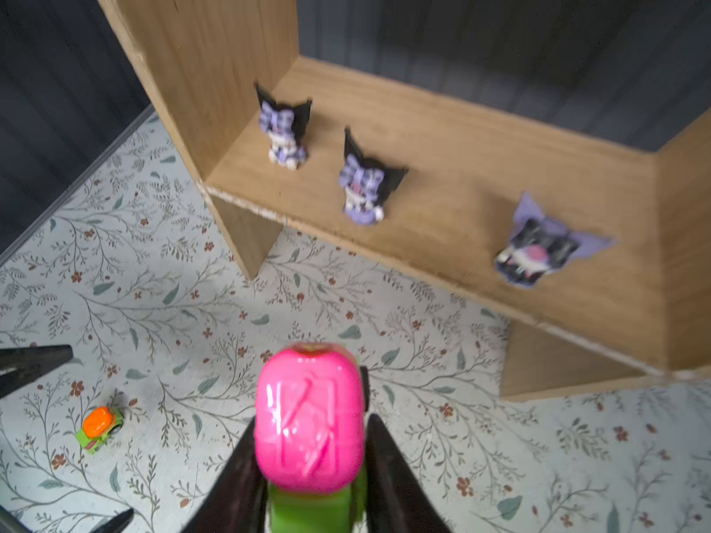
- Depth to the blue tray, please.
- I'd need a view that shows the blue tray, and this one doesn't.
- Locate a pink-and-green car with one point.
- <309, 415>
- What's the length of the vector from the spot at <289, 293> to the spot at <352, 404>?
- 39.2 cm
